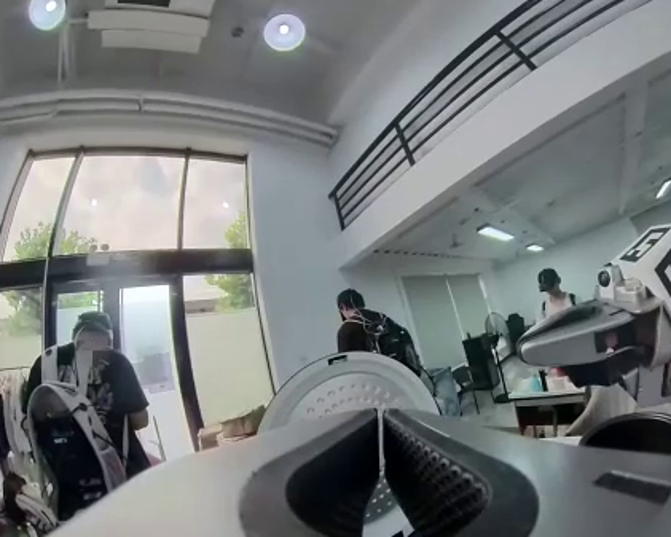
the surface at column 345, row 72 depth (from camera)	3.14 m
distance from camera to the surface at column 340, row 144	3.95 m
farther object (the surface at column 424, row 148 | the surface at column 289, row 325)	the surface at column 289, row 325
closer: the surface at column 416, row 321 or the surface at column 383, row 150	the surface at column 383, row 150
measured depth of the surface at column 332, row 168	4.17 m
